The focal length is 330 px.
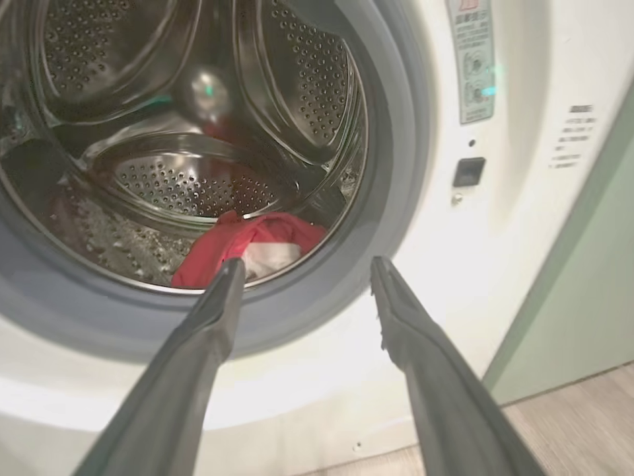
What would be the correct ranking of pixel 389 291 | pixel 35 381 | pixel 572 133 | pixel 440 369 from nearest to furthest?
pixel 440 369, pixel 389 291, pixel 572 133, pixel 35 381

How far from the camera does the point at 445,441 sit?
0.187ft

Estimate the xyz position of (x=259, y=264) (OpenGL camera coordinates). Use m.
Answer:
(-0.073, -0.034, -0.414)

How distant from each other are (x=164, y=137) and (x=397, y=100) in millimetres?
433

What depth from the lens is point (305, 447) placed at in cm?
43.1

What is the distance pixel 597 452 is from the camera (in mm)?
523

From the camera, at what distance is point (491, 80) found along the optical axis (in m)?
0.205

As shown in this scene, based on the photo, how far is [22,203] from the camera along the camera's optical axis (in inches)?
10.19

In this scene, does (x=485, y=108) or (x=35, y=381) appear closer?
(x=485, y=108)

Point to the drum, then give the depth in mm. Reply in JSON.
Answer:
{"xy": [194, 185], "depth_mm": 553}

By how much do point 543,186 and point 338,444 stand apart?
1.332 ft

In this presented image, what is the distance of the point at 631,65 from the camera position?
20.2cm

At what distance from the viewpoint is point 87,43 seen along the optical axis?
39.3 centimetres

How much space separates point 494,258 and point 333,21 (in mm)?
229

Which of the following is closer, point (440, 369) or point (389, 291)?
point (440, 369)

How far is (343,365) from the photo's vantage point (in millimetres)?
353

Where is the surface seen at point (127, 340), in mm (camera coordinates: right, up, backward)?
(-161, -87, -276)

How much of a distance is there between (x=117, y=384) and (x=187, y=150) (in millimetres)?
364
